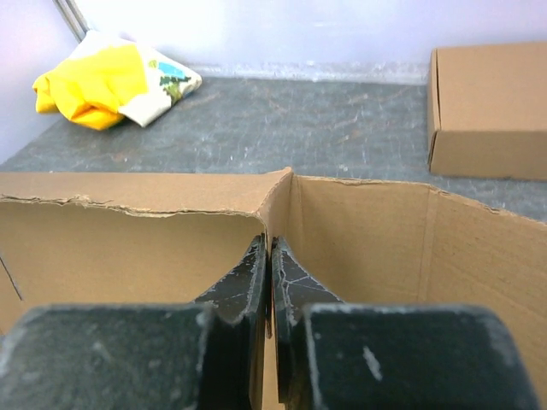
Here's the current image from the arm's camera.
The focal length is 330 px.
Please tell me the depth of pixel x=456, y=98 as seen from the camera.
About 376 mm
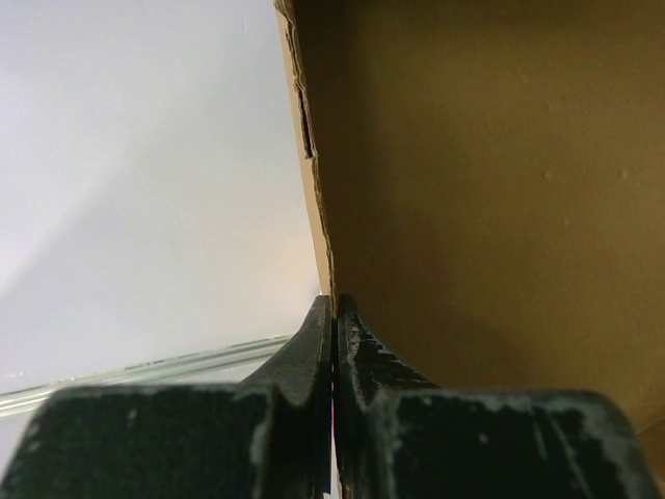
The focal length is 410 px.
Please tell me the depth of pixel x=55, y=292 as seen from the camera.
About 638 mm
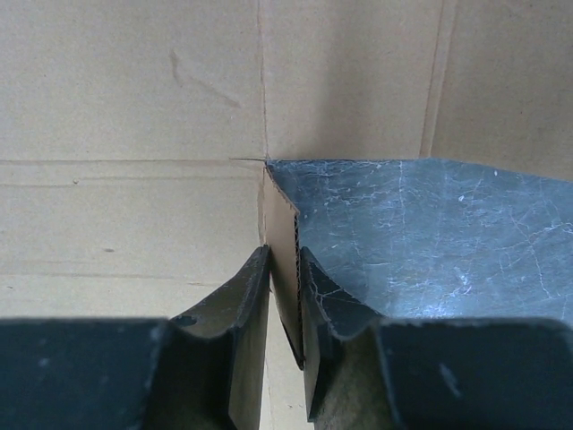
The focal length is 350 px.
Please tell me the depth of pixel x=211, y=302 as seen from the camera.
About 88 mm
